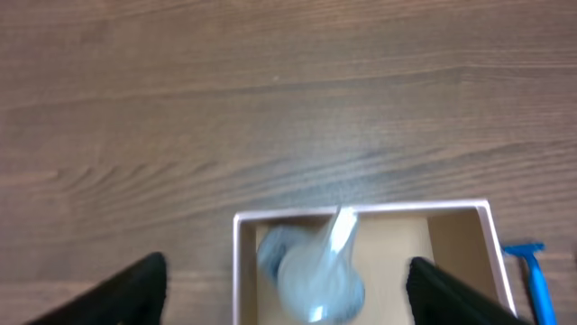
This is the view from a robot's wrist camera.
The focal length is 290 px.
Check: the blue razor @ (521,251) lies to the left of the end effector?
nope
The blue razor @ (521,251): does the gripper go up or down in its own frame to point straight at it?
down
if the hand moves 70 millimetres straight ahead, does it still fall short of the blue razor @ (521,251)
yep
